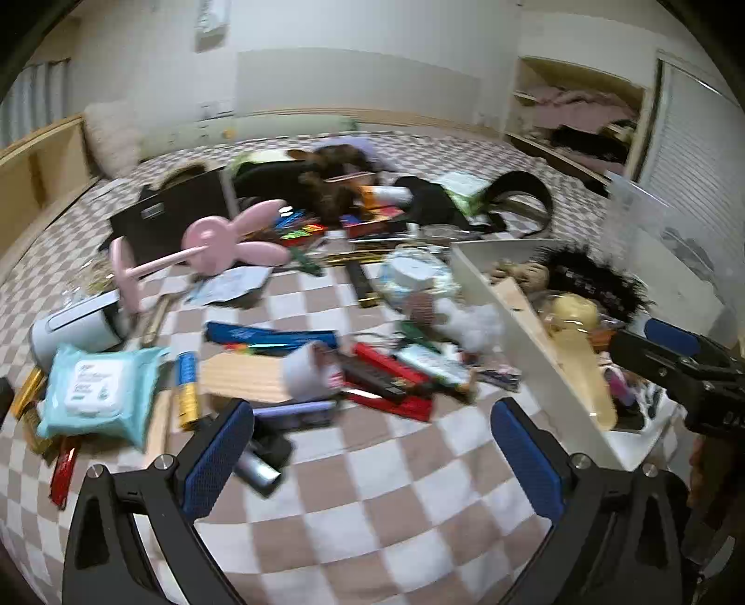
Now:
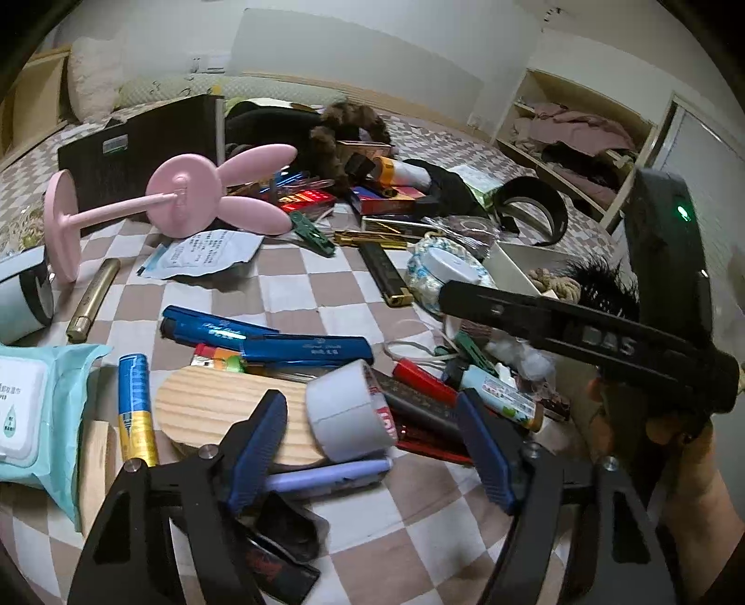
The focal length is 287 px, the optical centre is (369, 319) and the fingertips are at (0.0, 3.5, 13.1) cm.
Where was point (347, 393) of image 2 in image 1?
[299, 359]
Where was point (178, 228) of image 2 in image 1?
[209, 269]
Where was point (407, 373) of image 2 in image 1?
[360, 352]
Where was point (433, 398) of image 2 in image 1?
[378, 368]
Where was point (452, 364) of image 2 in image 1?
[400, 344]
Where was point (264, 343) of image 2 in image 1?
[266, 338]
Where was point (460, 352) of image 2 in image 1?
[406, 335]
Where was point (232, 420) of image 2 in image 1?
[243, 379]
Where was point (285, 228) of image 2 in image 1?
[286, 260]
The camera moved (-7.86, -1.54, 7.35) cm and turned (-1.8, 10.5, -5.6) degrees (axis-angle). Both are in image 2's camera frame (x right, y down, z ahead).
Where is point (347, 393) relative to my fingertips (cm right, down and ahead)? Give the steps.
Match in image 1: (299, 359)
Lens distortion: small
With the camera's turn undone = (299, 359) rotated by (1.8, -10.5, 5.6) degrees = (237, 342)
Parallax in x = 237 − 347 = -110 px
Pixels from centre = 237 − 369 = -132 px
Depth = (focal length × move right − pixels from centre × move ahead) ÷ parallax = (287 × (-7.86) − (-132) × 7.35) ÷ (-110) = (-2255.82 − (-970.2)) ÷ (-110) = -1285.62 ÷ (-110) = 11.7 cm
Right of the camera = (x − centre x) × depth ÷ focal length = (347 − 369) × 11.7 ÷ 287 = -0.9 cm
Down from the camera = (y − centre y) × depth ÷ focal length = (393 − 319) × 11.7 ÷ 287 = 3.0 cm
Offset = (right, down, depth) − fingertips = (-0.9, 3.0, 11.7) − (0.0, 3.5, 13.1) = (-0.9, -0.5, -1.4) cm
Between the fingers? yes
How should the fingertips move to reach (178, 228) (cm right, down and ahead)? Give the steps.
Match in image 1: (209, 269)
Lens distortion: too large to triangulate
Depth by eye ≈ 19.5 cm
Right of the camera ≈ -16.3 cm
Down from the camera ≈ -7.7 cm
Offset = (right, down, depth) − fingertips = (-16.3, -7.7, 19.5) − (0.0, 3.5, 13.1) = (-16.3, -11.2, 6.4) cm
Between the fingers? no
